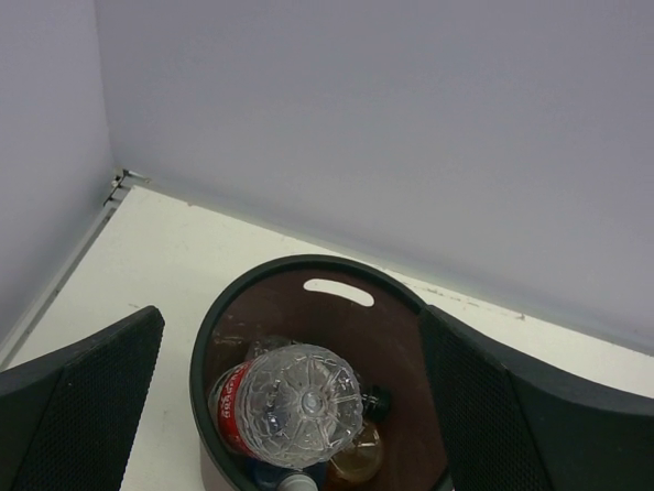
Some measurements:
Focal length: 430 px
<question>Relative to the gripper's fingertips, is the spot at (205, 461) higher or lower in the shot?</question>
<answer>The spot at (205, 461) is lower in the shot.</answer>
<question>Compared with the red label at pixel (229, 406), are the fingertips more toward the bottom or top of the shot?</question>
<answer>The fingertips are nearer the top of the shot than the red label at pixel (229, 406).</answer>
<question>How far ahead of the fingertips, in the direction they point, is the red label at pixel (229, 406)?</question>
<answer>It's 2.0 centimeters.</answer>
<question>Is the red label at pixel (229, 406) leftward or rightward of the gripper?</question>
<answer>From what I can see, left.</answer>
